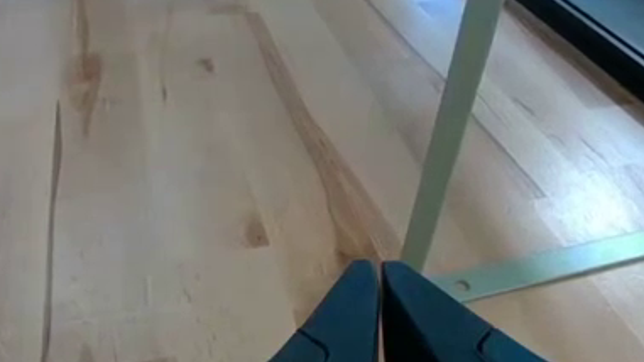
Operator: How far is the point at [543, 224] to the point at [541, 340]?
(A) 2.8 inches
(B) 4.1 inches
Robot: (A)
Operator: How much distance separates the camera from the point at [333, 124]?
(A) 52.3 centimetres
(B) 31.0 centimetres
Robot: (B)
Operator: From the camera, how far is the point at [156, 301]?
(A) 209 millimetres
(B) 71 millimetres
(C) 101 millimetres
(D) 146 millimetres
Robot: (A)
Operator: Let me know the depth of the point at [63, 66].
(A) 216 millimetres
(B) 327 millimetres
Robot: (B)
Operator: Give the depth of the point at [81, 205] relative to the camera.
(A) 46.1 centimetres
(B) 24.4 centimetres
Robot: (B)
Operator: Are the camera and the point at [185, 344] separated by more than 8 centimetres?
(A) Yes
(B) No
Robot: (A)
